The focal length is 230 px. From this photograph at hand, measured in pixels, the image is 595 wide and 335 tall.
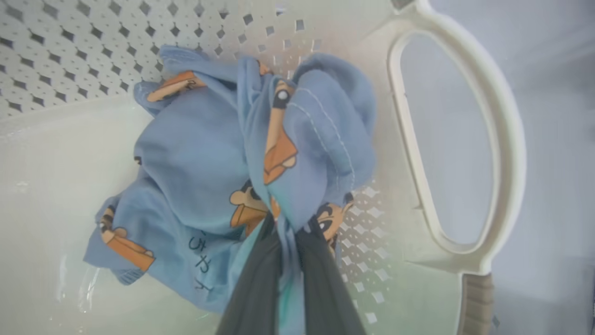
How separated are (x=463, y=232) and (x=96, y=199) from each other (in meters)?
0.396

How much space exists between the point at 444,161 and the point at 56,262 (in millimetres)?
382

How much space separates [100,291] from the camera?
13.9 centimetres

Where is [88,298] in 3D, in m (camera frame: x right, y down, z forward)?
(-0.132, 0.086, 0.135)

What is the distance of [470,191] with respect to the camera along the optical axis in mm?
305

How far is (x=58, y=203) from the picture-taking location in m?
0.134

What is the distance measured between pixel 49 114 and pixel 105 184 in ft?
0.165

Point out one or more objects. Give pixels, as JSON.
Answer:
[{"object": "light blue clothes", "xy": [200, 158]}, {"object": "basket", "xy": [507, 139]}]

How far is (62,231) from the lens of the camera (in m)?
0.134

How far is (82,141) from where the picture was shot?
0.141 metres

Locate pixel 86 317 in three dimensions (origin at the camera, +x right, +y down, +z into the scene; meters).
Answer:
(-0.132, 0.097, 0.133)

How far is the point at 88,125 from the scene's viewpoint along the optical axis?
14.1cm

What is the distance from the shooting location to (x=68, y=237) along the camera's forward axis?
0.442 ft

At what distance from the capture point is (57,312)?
128 millimetres

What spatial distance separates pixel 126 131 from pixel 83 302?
4.40 inches
